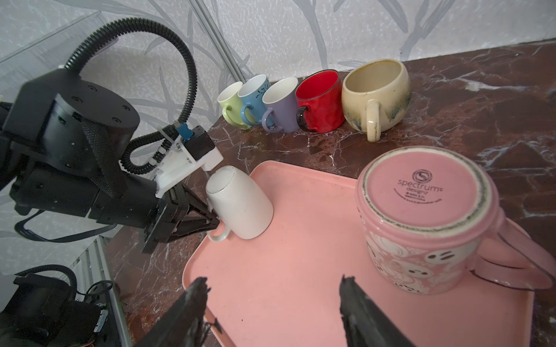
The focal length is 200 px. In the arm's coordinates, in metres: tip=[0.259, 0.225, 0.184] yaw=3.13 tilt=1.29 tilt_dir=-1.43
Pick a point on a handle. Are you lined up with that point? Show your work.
Handle: pixel (219, 237)
Spot straight below the gripper: (347, 340)
Gap right in the picture ≈ -0.187 m
Gap up in the picture ≈ 0.144 m
Picture right, in the arm's axes = (cos(yaw), sin(yaw)) = (cos(3.13), sin(3.13)) = (-1.000, 0.012)
Picture up, in the arm's axes = (-sin(yaw), cos(yaw)) = (-0.012, -1.000)
Move = gap right * picture right + gap up * picture up = -0.187 * (-1.000, 0.012) + 0.144 * (-0.012, -1.000) = (0.185, -0.146) m
Target = tip + move = (0.259, 0.225) + (0.185, -0.146) = (0.444, 0.079) m
Distance to move = sqrt(0.185^2 + (-0.146)^2) = 0.236 m
Lined up (within 0.02 m)? 0.236 >= 0.02, so no
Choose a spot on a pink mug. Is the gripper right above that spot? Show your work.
Pink mug: pixel (422, 225)
Spot straight below the gripper: (347, 340)
Gap right in the picture ≈ 0.083 m
Gap up in the picture ≈ 0.039 m
Picture right, in the arm's axes = (cos(yaw), sin(yaw)) = (cos(3.13), sin(3.13)) = (-1.000, 0.012)
Picture up, in the arm's axes = (-sin(yaw), cos(yaw)) = (-0.012, -1.000)
Move = gap right * picture right + gap up * picture up = 0.083 * (-1.000, 0.012) + 0.039 * (-0.012, -1.000) = (-0.083, -0.038) m
Target = tip + move = (0.259, 0.225) + (-0.083, -0.038) = (0.176, 0.187) m
Distance to move = sqrt((-0.083)^2 + (-0.038)^2) = 0.091 m
Lined up (within 0.02 m)? 0.091 >= 0.02, so no
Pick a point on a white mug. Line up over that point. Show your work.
White mug: pixel (240, 207)
Spot straight below the gripper: (347, 340)
Gap right in the picture ≈ -0.108 m
Gap up in the picture ≈ 0.146 m
Picture right, in the arm's axes = (cos(yaw), sin(yaw)) = (cos(3.13), sin(3.13)) = (-1.000, 0.012)
Picture up, in the arm's axes = (-sin(yaw), cos(yaw)) = (-0.012, -1.000)
Move = gap right * picture right + gap up * picture up = -0.108 * (-1.000, 0.012) + 0.146 * (-0.012, -1.000) = (0.106, -0.147) m
Target = tip + move = (0.259, 0.225) + (0.106, -0.147) = (0.365, 0.078) m
Distance to move = sqrt(0.106^2 + (-0.147)^2) = 0.181 m
Lined up already (within 0.02 m)? 0.181 >= 0.02, so no
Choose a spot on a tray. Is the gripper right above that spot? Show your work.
Tray: pixel (285, 270)
Spot straight below the gripper: (347, 340)
Gap right in the picture ≈ -0.066 m
Gap up in the picture ≈ 0.075 m
Picture right, in the arm's axes = (cos(yaw), sin(yaw)) = (cos(3.13), sin(3.13)) = (-1.000, 0.012)
Picture up, in the arm's axes = (-sin(yaw), cos(yaw)) = (-0.012, -1.000)
Move = gap right * picture right + gap up * picture up = -0.066 * (-1.000, 0.012) + 0.075 * (-0.012, -1.000) = (0.065, -0.076) m
Target = tip + move = (0.259, 0.225) + (0.065, -0.076) = (0.324, 0.149) m
Distance to move = sqrt(0.065^2 + (-0.076)^2) = 0.100 m
Lined up (within 0.02 m)? 0.100 >= 0.02, so no
